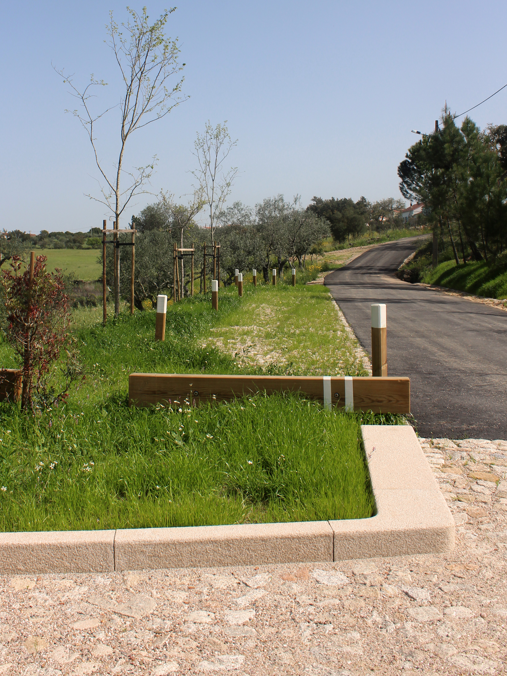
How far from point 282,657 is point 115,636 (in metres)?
0.73

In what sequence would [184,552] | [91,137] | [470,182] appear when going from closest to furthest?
[184,552] < [91,137] < [470,182]

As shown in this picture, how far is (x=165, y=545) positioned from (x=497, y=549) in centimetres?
184

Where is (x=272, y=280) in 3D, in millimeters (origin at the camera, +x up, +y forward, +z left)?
(3285, 30428, -1090)

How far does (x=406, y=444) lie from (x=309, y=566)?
5.56ft

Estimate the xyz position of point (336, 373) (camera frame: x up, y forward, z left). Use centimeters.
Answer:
(-47, 713, -110)

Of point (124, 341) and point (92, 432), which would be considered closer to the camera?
point (92, 432)

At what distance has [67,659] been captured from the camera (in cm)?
219

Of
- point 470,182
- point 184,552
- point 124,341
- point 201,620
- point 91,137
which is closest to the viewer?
point 201,620

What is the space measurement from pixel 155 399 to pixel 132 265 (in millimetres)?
7054

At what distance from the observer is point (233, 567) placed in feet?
9.54

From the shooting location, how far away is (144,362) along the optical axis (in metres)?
7.29

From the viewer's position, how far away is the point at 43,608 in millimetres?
2570

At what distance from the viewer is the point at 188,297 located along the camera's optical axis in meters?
18.8

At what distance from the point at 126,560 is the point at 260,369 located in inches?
161

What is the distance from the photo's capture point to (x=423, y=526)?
2.96 metres

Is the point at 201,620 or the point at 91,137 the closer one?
the point at 201,620

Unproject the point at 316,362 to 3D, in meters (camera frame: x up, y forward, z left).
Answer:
(-0.36, 7.93, -0.93)

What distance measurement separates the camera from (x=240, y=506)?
10.8 feet

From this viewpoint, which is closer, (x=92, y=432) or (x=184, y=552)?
(x=184, y=552)

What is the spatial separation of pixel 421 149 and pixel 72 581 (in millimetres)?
32462

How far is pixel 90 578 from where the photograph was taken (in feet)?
9.32

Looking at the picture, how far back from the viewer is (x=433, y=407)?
5.89 m
